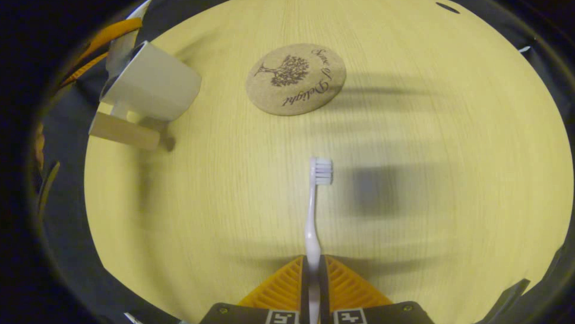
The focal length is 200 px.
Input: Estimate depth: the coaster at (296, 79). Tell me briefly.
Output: Maybe 13.4cm.
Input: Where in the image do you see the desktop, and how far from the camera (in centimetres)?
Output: (439, 212), 9.3cm
